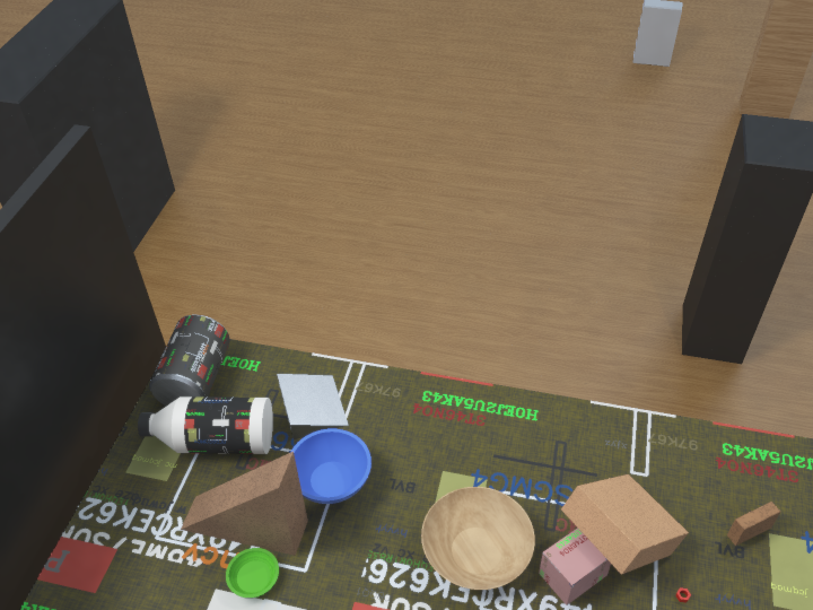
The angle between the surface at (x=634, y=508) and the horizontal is 33 degrees.
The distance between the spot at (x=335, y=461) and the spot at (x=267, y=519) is 0.144 m.
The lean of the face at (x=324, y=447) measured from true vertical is 35 degrees.
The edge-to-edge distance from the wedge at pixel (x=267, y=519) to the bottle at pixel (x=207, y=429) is 0.051 m.
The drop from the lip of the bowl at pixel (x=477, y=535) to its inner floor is 0.033 m.
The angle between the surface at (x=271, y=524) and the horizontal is 90 degrees.
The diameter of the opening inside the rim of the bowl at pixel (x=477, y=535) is 0.122 m.
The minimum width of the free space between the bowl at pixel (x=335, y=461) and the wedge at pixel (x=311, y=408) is 0.031 m.
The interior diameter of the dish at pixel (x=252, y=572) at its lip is 0.051 m.
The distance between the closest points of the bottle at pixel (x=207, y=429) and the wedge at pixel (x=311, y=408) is 0.016 m.
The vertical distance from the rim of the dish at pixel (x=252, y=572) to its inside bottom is 0.010 m.
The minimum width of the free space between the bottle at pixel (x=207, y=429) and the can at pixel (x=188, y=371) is 0.005 m.
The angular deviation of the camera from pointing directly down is 44 degrees.
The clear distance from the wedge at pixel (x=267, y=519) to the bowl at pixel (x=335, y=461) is 0.007 m.
